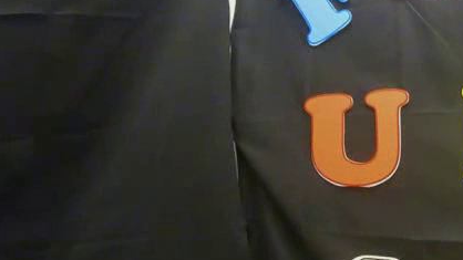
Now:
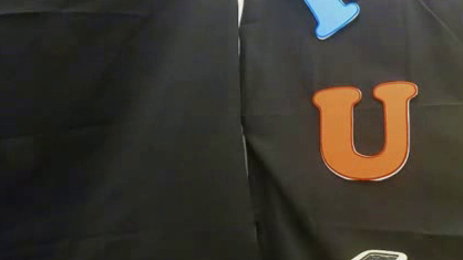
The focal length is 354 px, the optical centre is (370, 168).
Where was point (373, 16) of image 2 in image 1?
[365, 23]
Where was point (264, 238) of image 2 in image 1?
[255, 244]
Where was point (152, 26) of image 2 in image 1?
[144, 29]
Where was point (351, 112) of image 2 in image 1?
[343, 118]
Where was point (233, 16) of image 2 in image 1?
[224, 21]
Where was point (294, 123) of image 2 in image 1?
[285, 129]
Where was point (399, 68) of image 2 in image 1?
[390, 75]
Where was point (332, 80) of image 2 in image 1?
[324, 86]
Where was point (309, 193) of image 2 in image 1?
[300, 199]
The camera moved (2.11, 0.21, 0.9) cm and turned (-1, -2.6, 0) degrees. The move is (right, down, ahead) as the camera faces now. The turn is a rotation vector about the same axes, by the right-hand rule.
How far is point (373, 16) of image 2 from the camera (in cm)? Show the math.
Same point in image 1: (365, 23)
Lens distortion: too large to triangulate
Depth by eye ~ 93.5 cm
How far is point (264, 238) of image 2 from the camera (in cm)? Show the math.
Same point in image 1: (255, 244)
Lens distortion: too large to triangulate
Depth by eye ~ 111.8 cm
